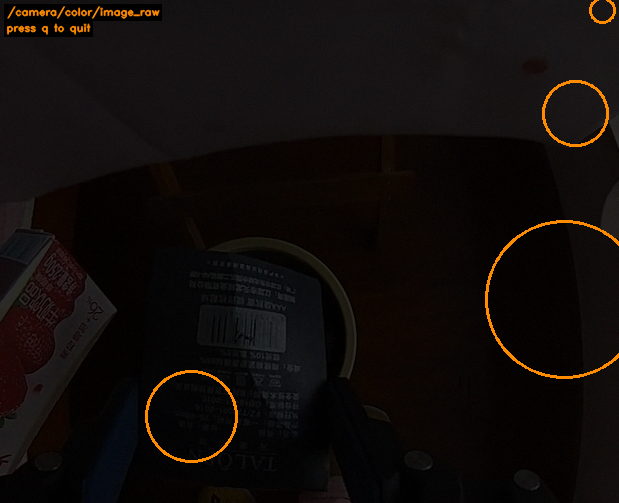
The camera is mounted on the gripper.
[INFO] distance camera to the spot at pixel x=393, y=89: 14cm
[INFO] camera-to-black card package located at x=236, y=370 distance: 10cm
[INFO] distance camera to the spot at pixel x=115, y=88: 12cm
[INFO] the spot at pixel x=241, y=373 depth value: 10cm
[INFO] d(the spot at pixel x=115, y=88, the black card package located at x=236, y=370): 11cm
